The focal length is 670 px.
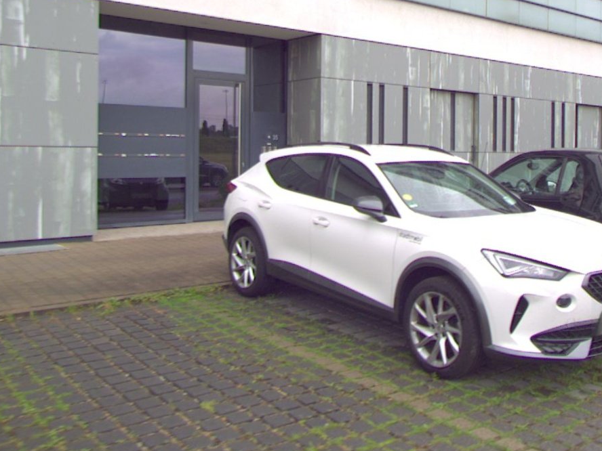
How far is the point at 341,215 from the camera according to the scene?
5.57 metres

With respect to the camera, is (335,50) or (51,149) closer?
(51,149)

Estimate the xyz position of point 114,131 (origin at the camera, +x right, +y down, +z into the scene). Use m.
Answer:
(-2.91, -1.44, 10.77)

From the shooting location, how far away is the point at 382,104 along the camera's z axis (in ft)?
41.7

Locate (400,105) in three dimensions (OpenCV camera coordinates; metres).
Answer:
(1.95, -2.25, 12.87)

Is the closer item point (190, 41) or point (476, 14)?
point (190, 41)

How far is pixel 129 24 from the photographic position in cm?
1136

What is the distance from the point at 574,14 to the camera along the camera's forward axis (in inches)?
639

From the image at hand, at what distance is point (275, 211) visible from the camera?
252 inches

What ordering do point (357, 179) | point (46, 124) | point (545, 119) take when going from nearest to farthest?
point (357, 179) → point (46, 124) → point (545, 119)

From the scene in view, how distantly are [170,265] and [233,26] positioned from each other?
5069 mm

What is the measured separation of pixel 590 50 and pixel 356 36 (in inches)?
317

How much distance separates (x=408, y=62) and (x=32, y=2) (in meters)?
6.92

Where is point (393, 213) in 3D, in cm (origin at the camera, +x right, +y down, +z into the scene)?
(72, -9, 518)

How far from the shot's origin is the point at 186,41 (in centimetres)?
1136

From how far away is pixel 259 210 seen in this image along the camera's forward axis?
21.6 feet

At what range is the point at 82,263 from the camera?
7964 millimetres

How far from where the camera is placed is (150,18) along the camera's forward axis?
10.8 m

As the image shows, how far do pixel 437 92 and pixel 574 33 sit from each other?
5145 millimetres

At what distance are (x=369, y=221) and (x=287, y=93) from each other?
767cm

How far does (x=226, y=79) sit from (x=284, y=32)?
1.31 metres

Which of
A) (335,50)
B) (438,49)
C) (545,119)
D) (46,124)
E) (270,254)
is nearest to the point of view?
(270,254)
